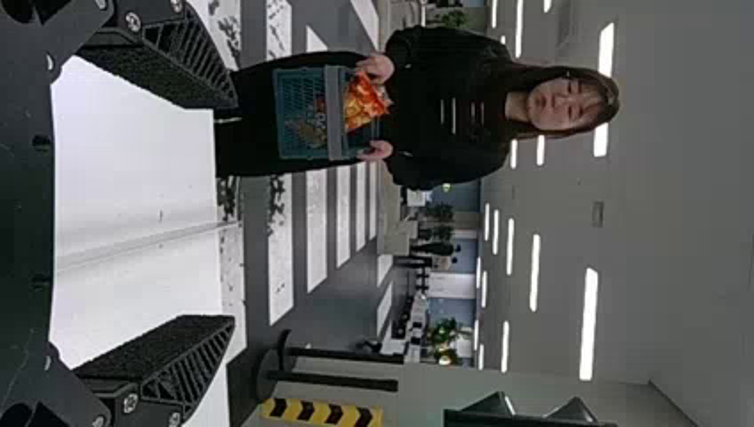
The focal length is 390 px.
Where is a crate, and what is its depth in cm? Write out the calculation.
Location: (310, 88)
Endpoints: (324, 66), (329, 159)
Size in the image = √((329 − 324)² + (159 − 66)²) = 93 px
True size ≈ 20.4 cm
Distance = focal length × true size / size in the image = 390 × 20.4 / 93 = 85.5 cm
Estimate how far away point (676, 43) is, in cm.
264.3
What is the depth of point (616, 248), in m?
3.45
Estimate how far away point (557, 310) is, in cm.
509.3
